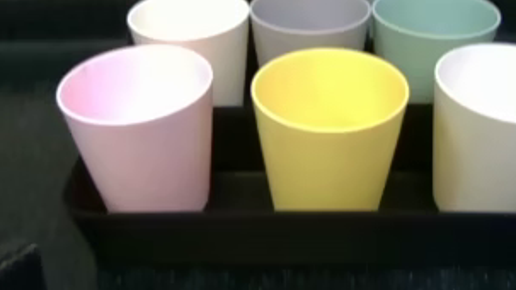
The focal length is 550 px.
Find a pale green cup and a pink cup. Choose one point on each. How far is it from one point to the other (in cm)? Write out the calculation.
Pale green cup: at (431, 19), depth: about 35.9 cm
Pink cup: at (137, 92), depth: about 29.0 cm
Difference across the image: about 18.1 cm
Depth difference = 35.9 - 29.0 = 6.9 cm
Straight-line distance = sqrt(difference across the image^2 + depth difference^2) = sqrt(18.1^2 + 6.9^2) = 19.4 cm
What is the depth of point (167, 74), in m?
0.29
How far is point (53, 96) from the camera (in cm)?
42.1
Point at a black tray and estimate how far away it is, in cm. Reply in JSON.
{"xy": [242, 234], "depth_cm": 26.7}
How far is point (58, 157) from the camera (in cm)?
36.3
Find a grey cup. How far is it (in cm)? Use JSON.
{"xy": [307, 17], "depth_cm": 37.3}
